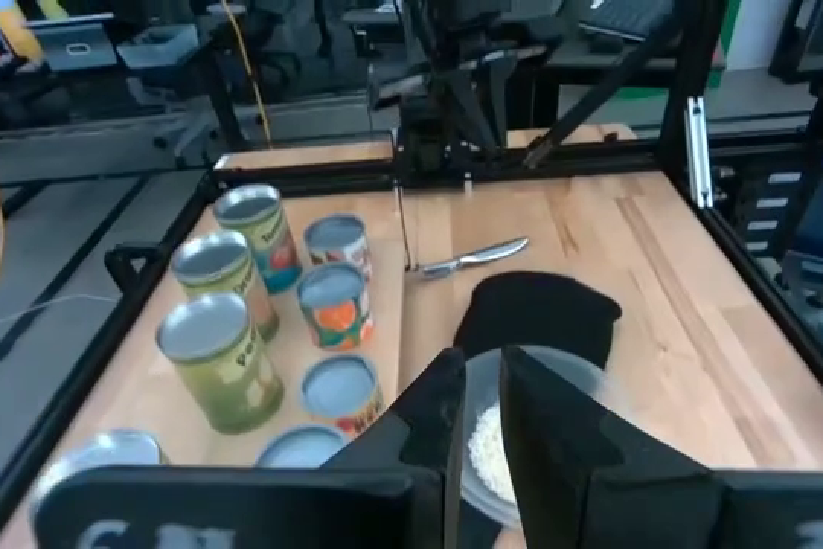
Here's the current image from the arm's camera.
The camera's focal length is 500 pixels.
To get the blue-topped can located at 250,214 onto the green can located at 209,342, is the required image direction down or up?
down
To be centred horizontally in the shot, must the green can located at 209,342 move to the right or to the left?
right
